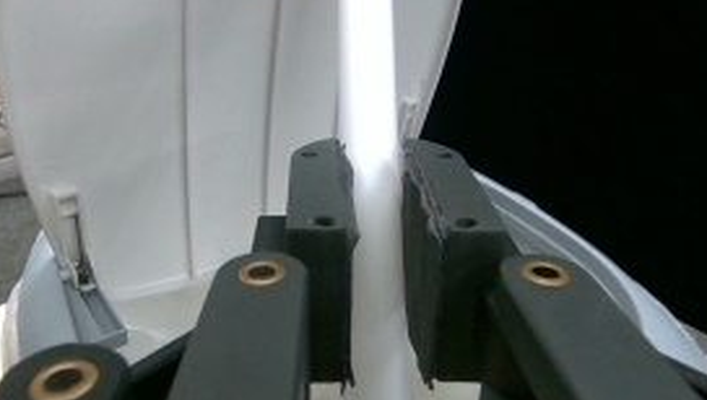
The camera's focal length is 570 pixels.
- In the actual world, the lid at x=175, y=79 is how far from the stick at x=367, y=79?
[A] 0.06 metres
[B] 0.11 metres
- A
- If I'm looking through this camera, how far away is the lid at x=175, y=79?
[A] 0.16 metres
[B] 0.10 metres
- A
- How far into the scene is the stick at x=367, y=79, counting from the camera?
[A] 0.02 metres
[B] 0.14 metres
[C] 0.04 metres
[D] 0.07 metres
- B
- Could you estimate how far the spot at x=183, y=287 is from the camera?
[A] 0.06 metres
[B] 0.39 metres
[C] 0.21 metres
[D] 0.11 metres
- C
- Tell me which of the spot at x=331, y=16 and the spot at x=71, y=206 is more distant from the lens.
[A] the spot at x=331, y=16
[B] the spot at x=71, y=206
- A
